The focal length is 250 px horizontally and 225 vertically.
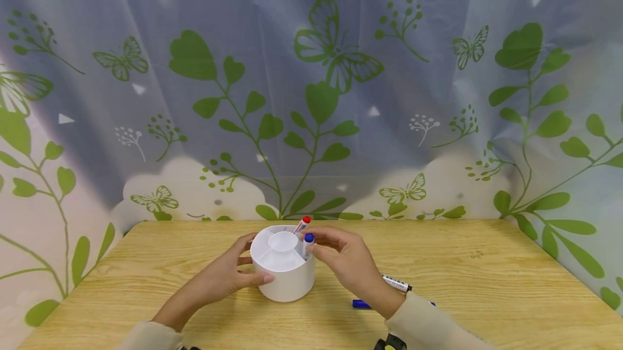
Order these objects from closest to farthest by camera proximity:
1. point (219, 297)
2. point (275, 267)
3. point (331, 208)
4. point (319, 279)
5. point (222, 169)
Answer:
point (219, 297) → point (275, 267) → point (319, 279) → point (222, 169) → point (331, 208)

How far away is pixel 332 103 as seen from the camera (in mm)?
459

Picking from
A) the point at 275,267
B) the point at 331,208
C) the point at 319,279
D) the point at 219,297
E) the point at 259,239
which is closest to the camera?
the point at 219,297

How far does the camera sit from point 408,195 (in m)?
0.585

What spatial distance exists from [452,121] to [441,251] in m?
0.321

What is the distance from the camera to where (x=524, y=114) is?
19.22 inches

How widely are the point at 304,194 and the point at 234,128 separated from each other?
0.234 metres

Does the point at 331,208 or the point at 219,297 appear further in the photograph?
the point at 331,208

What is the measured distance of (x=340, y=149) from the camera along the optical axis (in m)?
0.509

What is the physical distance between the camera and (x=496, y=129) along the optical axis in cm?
53.6

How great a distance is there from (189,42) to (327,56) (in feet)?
0.757

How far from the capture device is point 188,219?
0.649m

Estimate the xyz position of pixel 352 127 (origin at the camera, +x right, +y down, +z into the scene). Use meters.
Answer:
(0.081, -0.105, 0.487)

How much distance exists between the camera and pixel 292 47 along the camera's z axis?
40.0 centimetres

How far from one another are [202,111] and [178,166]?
0.535 feet

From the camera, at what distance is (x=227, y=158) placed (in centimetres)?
53.1

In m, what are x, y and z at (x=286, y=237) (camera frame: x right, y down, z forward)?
(-0.046, 0.128, 0.450)

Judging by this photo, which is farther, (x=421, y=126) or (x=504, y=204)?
(x=504, y=204)

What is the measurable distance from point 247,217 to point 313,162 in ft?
0.853

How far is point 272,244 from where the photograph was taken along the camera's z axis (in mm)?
430

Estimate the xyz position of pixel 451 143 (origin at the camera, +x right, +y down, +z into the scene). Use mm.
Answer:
(295, -75, 517)

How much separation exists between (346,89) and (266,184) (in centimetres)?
28.7

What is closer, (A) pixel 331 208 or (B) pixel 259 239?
(B) pixel 259 239
